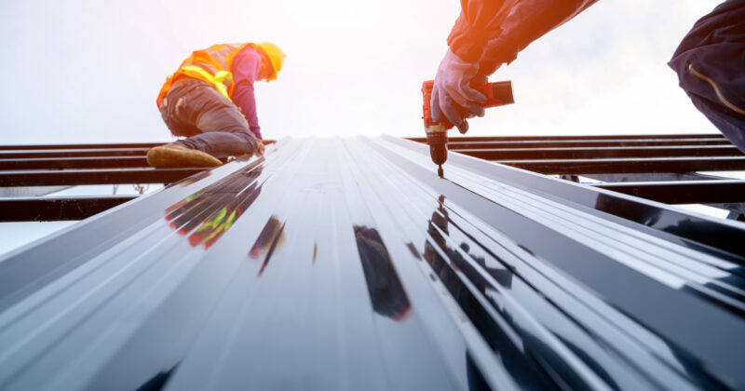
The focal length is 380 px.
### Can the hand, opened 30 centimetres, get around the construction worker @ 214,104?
No.

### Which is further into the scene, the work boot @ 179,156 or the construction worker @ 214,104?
construction worker

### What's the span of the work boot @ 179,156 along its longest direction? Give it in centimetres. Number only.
25.5

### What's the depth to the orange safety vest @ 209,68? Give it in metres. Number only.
1.886

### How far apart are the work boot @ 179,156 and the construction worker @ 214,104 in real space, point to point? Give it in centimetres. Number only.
49.1

